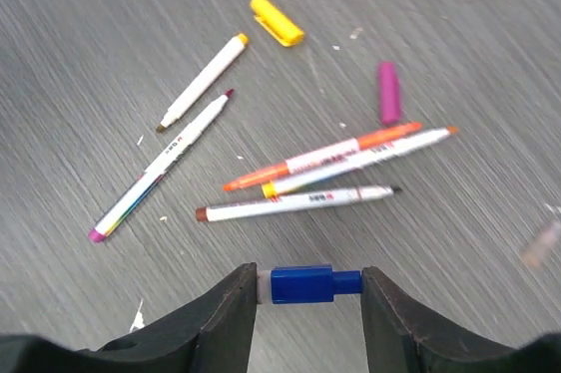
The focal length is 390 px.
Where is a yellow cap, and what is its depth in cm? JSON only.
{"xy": [270, 191], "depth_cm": 25.5}
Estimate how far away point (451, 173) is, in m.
0.265
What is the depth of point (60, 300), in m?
0.257
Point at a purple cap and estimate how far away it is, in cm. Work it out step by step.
Pixel: (386, 75)
Opposite edges: (387, 61), (391, 123)
Size in the image = sqrt((391 - 387)**2 + (123 - 61)**2) = 62 px
Physical size ~ 4.3 cm
Distance = focal length * physical size / size in the image = 390 * 4.3 / 62 = 27.0 cm
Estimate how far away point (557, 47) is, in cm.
27.2
